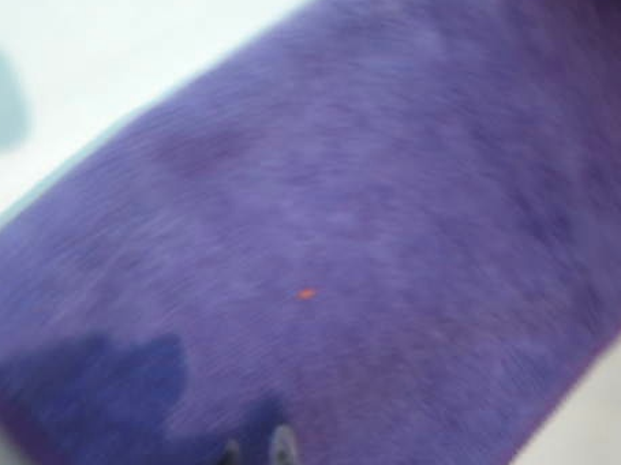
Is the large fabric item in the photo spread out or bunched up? Spread out flat
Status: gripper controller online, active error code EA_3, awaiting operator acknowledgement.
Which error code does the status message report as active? EA_3
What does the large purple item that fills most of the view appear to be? A cloth or towel
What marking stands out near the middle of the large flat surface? There is a single small orange-red spot near the middle of the surface.
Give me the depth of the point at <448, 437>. About 0.191 meters.
